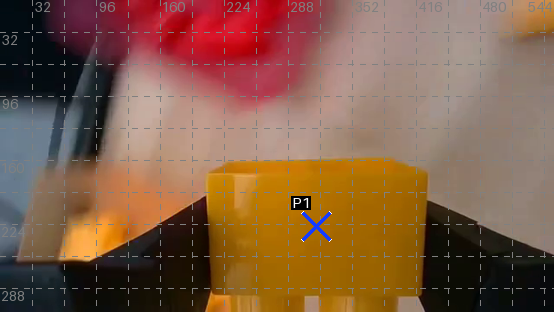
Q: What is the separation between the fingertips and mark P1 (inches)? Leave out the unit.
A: 1.4
